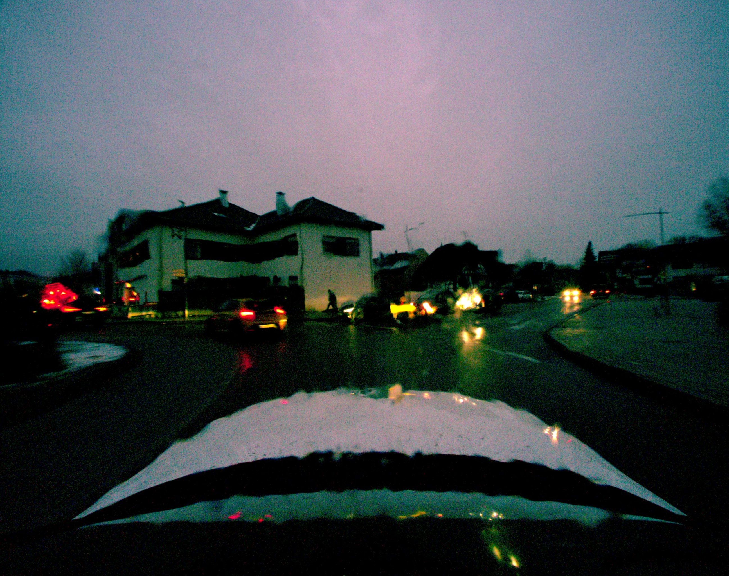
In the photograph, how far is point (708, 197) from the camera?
13643 millimetres

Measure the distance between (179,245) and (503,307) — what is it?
25.3 m

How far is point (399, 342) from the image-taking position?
8.24m

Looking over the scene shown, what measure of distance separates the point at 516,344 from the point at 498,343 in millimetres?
486

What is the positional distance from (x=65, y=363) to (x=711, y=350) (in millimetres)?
12661

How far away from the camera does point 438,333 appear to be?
976 centimetres

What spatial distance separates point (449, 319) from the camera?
49.0ft

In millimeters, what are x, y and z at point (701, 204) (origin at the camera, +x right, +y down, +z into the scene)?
(16194, -3923, 13309)

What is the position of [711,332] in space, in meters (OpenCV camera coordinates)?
(10.52, 1.40, 8.39)

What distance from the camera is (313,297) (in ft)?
72.6

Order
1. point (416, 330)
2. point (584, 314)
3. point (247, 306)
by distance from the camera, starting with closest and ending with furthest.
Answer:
1. point (247, 306)
2. point (416, 330)
3. point (584, 314)

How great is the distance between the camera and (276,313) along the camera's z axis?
9561mm

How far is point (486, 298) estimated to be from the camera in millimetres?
18979

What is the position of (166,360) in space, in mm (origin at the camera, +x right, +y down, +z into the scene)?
(-4603, 1648, 6187)

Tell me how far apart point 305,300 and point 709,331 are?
810 inches

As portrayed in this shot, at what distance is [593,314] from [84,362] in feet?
71.4

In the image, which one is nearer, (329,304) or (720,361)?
(720,361)

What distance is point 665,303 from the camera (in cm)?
2502

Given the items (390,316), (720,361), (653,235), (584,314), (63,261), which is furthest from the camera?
(63,261)

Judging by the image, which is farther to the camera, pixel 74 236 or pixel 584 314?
pixel 74 236

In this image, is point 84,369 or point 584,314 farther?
point 584,314

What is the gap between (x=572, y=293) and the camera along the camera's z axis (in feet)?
171

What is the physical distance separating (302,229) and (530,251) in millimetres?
33470
